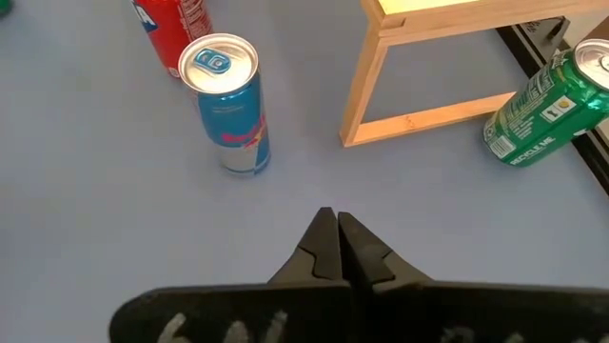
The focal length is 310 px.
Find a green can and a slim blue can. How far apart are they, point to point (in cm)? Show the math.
Green can: at (557, 109), depth ~ 25.3 cm
Slim blue can: at (219, 58), depth ~ 20.5 cm
Offset across the image ~ 26.7 cm
Depth offset = 25.3 - 20.5 = 4.8 cm
Total distance = sqrt(offset across the image**2 + depth offset**2) = sqrt(26.7**2 + 4.8**2) = 27.1 cm
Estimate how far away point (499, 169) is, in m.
0.332
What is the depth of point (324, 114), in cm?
34.9
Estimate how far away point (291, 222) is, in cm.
29.5
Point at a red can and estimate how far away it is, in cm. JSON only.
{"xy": [176, 22], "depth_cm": 28.4}
